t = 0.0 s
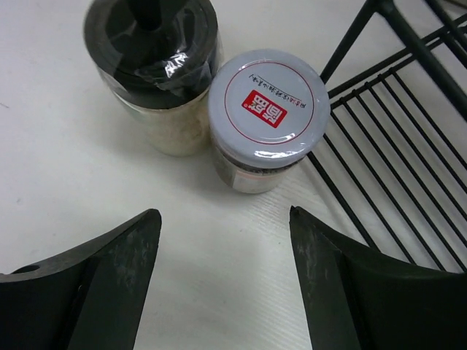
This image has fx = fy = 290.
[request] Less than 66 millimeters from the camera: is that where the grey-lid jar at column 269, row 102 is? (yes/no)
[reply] no
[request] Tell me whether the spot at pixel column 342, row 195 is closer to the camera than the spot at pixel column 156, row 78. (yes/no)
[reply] no
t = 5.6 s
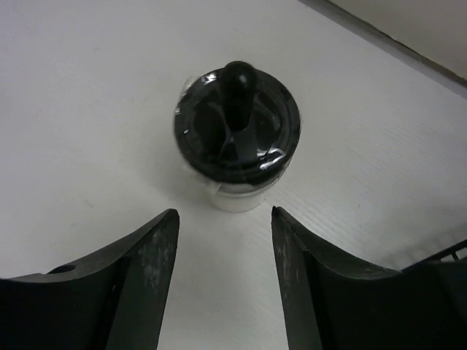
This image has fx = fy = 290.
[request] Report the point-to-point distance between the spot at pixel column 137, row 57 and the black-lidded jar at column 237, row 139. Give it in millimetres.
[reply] 188
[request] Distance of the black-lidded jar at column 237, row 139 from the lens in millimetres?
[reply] 132
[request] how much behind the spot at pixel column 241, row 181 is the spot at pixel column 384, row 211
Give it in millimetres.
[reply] 108
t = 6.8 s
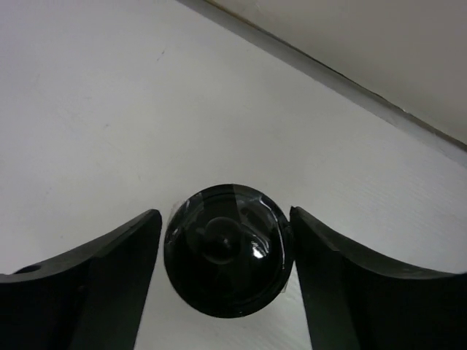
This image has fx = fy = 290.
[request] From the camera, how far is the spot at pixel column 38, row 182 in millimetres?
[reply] 262
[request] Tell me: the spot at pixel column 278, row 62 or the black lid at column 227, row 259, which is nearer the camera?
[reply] black lid at column 227, row 259
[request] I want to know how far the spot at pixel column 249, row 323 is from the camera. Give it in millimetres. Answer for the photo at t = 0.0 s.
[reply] 207
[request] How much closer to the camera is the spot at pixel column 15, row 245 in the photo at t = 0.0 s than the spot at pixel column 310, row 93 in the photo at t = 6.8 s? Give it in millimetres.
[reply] 67
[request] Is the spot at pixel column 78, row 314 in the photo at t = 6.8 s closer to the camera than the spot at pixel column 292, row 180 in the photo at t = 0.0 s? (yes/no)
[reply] yes
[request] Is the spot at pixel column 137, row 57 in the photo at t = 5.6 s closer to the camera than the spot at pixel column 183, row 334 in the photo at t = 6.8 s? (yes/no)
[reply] no
